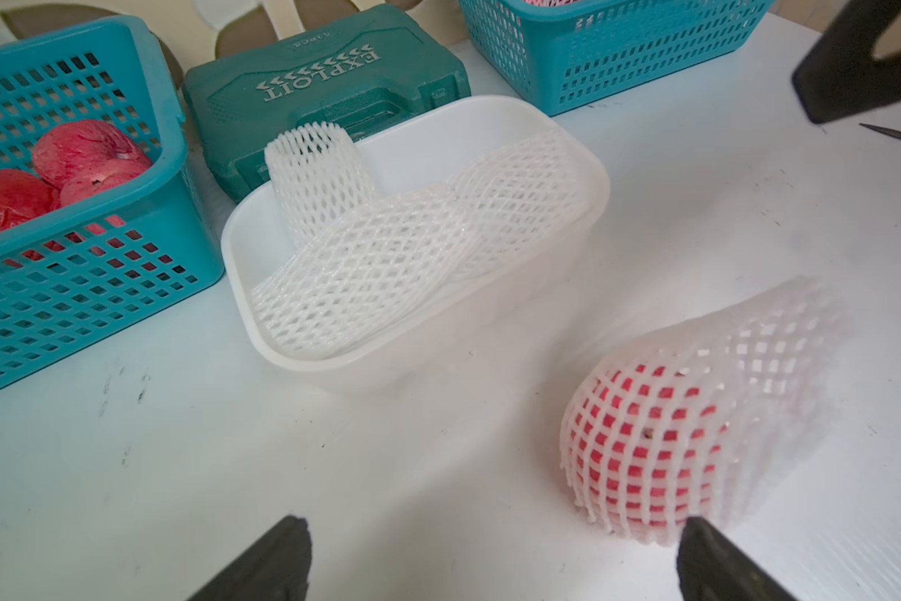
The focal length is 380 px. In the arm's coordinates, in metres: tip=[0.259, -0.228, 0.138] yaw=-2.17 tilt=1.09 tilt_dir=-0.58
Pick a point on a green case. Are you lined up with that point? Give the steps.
Green case: at (366, 71)
Where the gripper would land, going straight down: (500, 572)
Error right in the image ≈ -0.125 m
Error up in the image ≈ 0.377 m
Image right, in the arm's axes = (cos(yaw), sin(yaw)) = (cos(-2.17), sin(-2.17)) = (-0.564, -0.826)
Image up, in the arm's axes = (-sin(yaw), cos(yaw)) = (0.826, -0.564)
Move = error right * image right + error up * image up = -0.125 * (-0.564, -0.826) + 0.377 * (0.826, -0.564) = (0.382, -0.109) m
New position = tip + move = (0.259, -0.228) + (0.382, -0.109) = (0.641, -0.337) m
Distance to move = sqrt(0.382^2 + (-0.109)^2) = 0.397 m
Lined up (within 0.02 m)? 0.397 >= 0.02, so no
